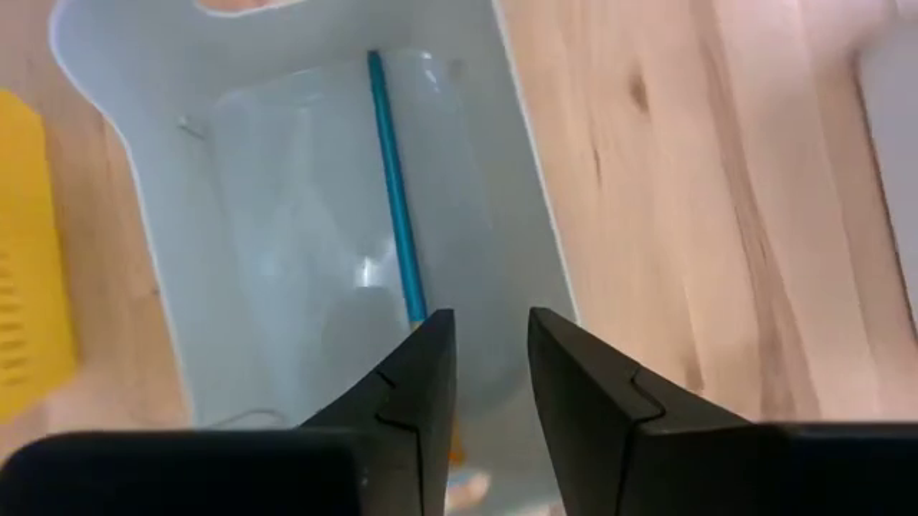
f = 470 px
In a straight line, how far is the grey bin at (237, 316) from the fingertips? Reply in plain English.
Roughly 14.8 centimeters.

Calculate the gripper-frame translation, excluding approach, that aligns the gripper with the blue-handled brush at (398, 201). Reply in plain English.
Approximately 4.0 centimeters left and 0.4 centimeters up.

How far ahead of the fingertips is the blue-handled brush at (398, 201), measured along the gripper's pointing direction? Reply in plain English.
Approximately 12.1 centimeters.

